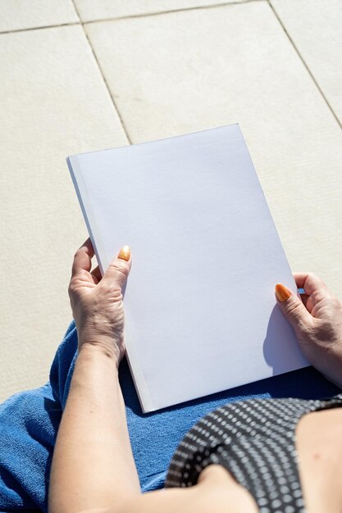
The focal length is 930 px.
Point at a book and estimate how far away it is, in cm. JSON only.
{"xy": [190, 261], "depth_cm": 98.4}
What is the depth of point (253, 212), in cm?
99.9
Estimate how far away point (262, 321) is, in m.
0.975
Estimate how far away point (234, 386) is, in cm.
95.9
